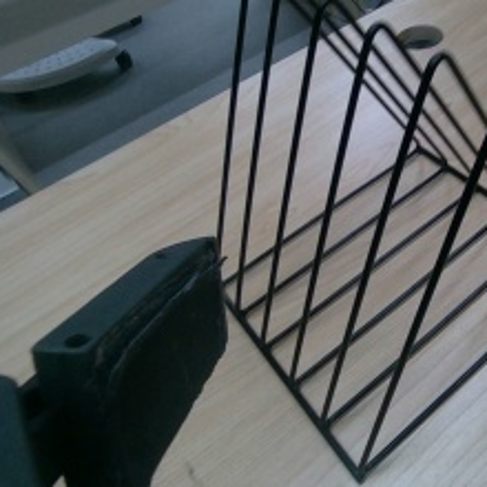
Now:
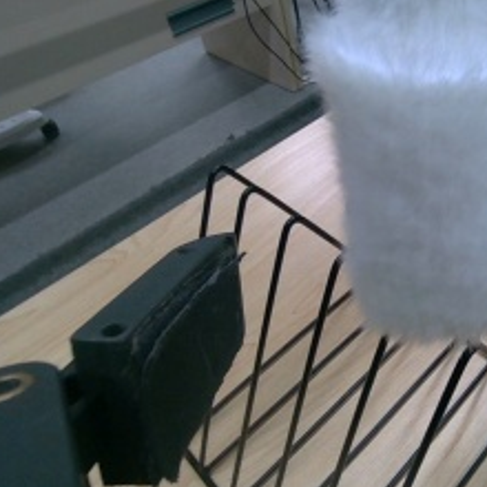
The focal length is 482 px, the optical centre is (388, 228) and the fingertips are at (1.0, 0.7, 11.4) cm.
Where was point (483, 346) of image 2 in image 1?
out of view
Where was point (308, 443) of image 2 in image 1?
[325, 311]
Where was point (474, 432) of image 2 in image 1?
out of view
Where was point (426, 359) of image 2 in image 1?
[468, 231]
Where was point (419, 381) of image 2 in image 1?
[460, 250]
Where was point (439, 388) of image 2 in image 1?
[481, 257]
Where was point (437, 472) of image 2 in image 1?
[476, 331]
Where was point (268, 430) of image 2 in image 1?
[292, 291]
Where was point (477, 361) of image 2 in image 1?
out of view
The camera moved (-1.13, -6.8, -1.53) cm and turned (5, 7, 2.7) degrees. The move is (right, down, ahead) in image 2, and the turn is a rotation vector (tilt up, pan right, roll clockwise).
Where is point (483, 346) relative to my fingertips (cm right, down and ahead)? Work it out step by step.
Same point in image 1: out of view, so can't triangulate
Estimated depth ≈ 35.8 cm
Right of the camera = (x - centre x) * depth / focal length = (483 - 388) * 35.8 / 482 = 7.1 cm
Down from the camera = (y - centre y) * depth / focal length = (346 - 228) * 35.8 / 482 = 8.8 cm
From the fingertips = (right, down, depth) - fingertips = (7.1, 8.8, 35.8) - (1.0, 0.7, 11.4) = (6.1, 8.1, 24.4) cm
Between the fingers? no
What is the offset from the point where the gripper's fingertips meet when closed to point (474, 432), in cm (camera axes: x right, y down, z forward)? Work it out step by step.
Same point in image 1: out of view, so can't triangulate
Estimated depth ≈ 31.7 cm
Right of the camera = (x - centre x) * depth / focal length = (474 - 388) * 31.7 / 482 = 5.7 cm
Down from the camera = (y - centre y) * depth / focal length = (432 - 228) * 31.7 / 482 = 13.4 cm
From the fingertips = (right, down, depth) - fingertips = (5.7, 13.4, 31.7) - (1.0, 0.7, 11.4) = (4.7, 12.7, 20.3) cm
Between the fingers? no
